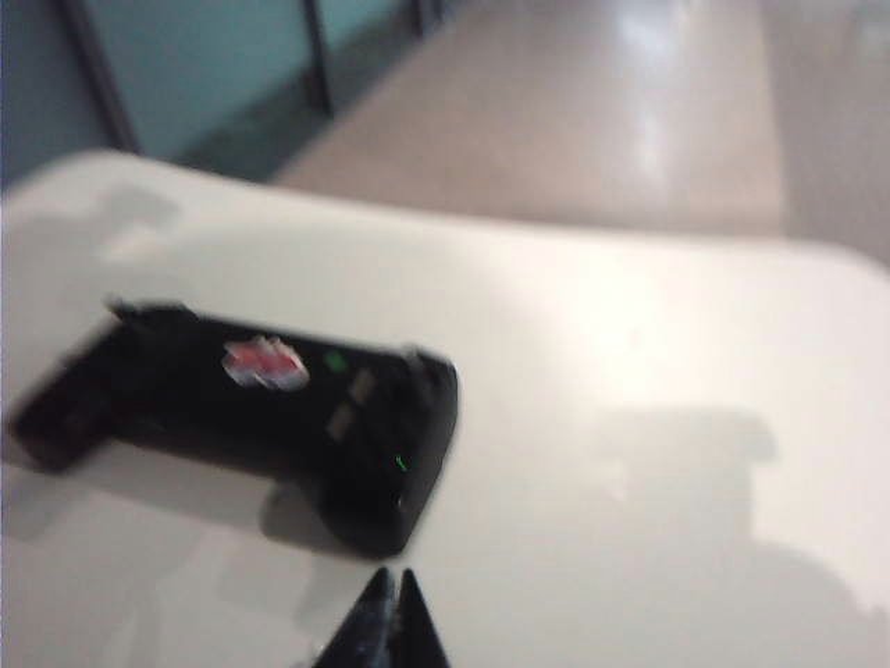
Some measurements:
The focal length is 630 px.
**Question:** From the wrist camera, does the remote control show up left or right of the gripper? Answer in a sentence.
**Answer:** Measured against the claw, the remote control lies left.

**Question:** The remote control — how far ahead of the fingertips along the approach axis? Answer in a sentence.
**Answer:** Counting only the direction the gripper points, the remote control is ahead of the jaw tips by 0.195 m.

